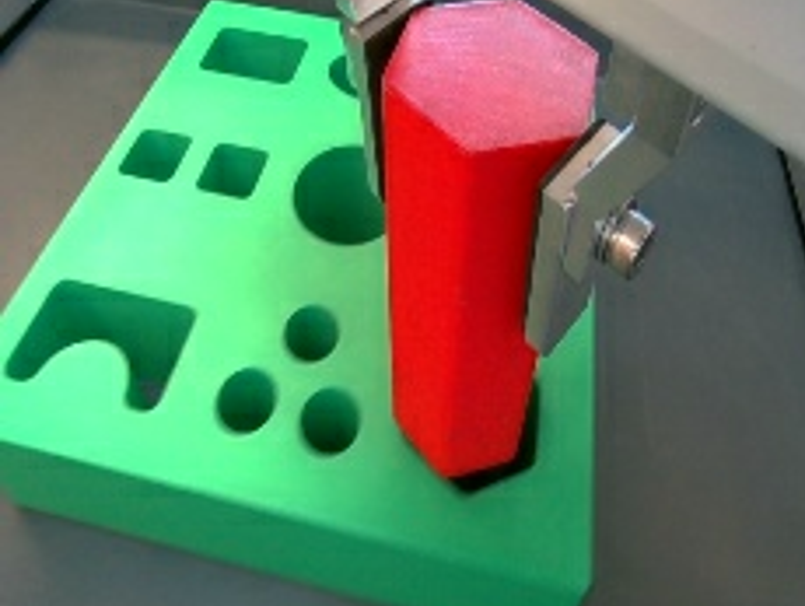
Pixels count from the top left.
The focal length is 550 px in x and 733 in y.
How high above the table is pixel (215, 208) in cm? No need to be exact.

~5 centimeters.

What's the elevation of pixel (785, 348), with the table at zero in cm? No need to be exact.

~0 centimeters.

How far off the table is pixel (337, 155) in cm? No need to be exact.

~5 centimeters.

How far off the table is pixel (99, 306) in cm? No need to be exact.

~4 centimeters.

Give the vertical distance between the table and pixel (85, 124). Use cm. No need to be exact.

~0 centimeters.

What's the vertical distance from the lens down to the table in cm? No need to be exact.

~21 centimeters.

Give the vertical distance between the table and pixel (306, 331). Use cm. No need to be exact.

~4 centimeters.

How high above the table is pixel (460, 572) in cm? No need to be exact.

~4 centimeters.

